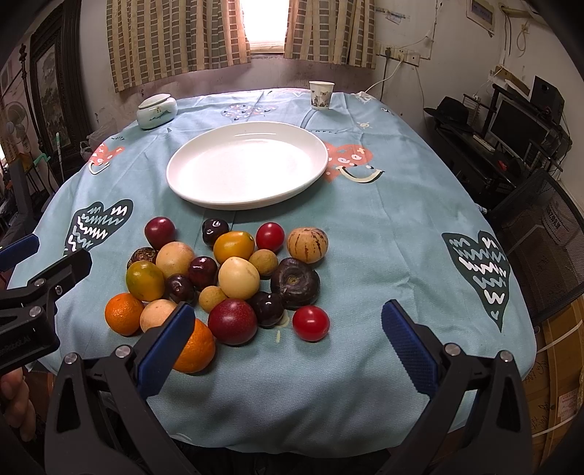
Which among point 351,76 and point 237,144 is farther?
point 351,76

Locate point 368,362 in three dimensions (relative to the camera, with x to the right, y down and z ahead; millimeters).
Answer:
(67, 103, 158)

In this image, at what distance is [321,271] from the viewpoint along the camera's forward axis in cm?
22.8

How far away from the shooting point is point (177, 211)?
28.4cm

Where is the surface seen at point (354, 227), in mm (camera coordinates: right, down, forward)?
(81, -14, 267)

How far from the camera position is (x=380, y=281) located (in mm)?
214

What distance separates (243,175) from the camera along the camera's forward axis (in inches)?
12.89

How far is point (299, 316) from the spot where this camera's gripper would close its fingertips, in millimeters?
53

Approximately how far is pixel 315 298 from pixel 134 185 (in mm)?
367

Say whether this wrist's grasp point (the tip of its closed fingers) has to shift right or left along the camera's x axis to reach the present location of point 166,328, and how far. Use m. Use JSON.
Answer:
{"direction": "left", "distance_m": 0.054}

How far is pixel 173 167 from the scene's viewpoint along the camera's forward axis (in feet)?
1.026

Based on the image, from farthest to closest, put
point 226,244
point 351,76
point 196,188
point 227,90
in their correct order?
point 227,90 > point 351,76 > point 196,188 > point 226,244

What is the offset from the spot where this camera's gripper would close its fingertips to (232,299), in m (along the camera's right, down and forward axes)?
(-0.047, 0.012, 0.044)

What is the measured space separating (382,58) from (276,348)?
1.394m

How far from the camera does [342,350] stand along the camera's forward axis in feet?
0.552

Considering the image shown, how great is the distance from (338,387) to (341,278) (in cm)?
10.8

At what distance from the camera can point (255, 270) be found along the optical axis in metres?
0.194

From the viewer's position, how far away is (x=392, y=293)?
7.99 inches

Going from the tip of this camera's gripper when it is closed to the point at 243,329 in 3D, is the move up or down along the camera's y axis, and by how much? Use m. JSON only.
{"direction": "down", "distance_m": 0.033}

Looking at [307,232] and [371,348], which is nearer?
[371,348]

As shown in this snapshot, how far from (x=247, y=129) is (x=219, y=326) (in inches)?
14.80

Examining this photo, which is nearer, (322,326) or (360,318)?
(322,326)

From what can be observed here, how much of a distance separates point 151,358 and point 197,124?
593mm

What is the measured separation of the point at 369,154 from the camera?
384 millimetres

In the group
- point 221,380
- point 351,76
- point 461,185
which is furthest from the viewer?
point 351,76

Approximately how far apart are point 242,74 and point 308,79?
0.365 meters

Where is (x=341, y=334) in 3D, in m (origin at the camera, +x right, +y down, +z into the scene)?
(0.046, 0.083, 0.180)
